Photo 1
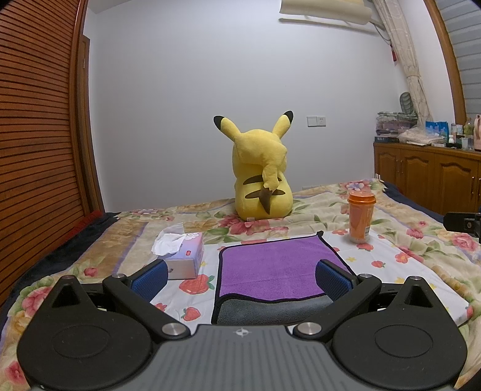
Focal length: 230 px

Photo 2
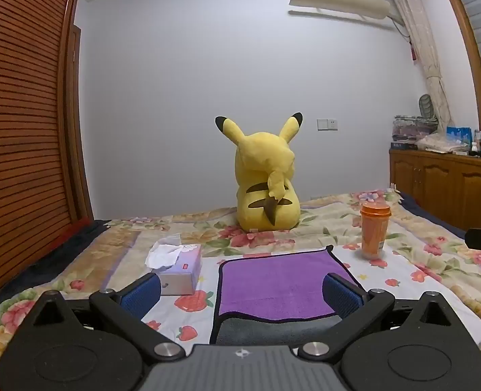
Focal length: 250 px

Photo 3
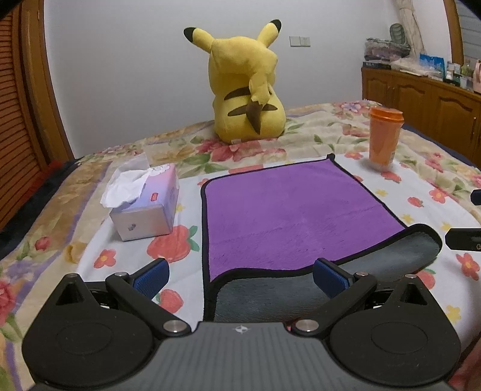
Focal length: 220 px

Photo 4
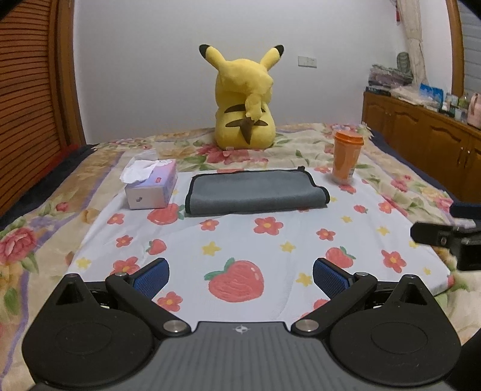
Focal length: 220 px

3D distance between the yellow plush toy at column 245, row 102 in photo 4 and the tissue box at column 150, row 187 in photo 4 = 0.5 m
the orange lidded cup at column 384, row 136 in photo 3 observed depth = 0.4 m
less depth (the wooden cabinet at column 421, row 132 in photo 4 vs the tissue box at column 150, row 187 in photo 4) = The tissue box
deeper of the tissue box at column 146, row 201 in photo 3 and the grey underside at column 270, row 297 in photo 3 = The tissue box
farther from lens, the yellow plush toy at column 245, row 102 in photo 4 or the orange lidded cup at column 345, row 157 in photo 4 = The yellow plush toy
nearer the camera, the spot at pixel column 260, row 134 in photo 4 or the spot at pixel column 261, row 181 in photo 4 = The spot at pixel column 261, row 181 in photo 4
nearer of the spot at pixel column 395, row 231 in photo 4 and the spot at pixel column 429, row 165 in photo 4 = The spot at pixel column 395, row 231 in photo 4
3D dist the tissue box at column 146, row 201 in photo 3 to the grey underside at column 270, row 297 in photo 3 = 0.2 m
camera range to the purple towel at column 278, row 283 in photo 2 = 0.5 m
